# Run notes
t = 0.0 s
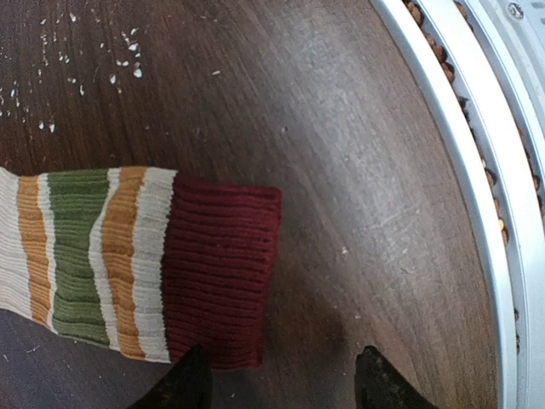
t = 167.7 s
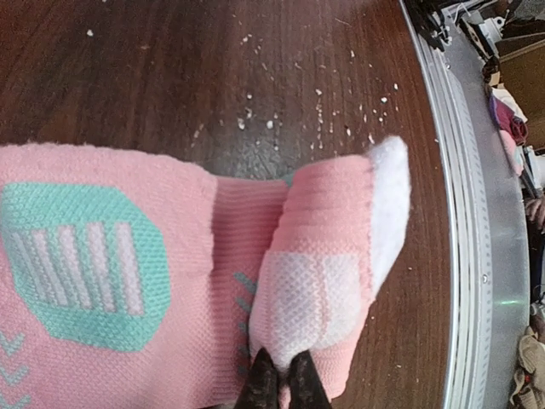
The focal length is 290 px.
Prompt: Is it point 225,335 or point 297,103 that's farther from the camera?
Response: Point 297,103

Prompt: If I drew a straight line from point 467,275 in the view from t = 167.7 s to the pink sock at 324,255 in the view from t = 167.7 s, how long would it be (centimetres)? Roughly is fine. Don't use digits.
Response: Twenty-three centimetres

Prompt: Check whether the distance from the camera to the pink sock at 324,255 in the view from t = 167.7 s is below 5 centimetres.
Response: No

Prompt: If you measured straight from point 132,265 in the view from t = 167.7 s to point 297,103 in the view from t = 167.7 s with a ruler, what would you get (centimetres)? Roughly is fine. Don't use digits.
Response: Eleven centimetres

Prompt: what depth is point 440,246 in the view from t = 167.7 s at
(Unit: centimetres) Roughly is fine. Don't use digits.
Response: Twenty-one centimetres

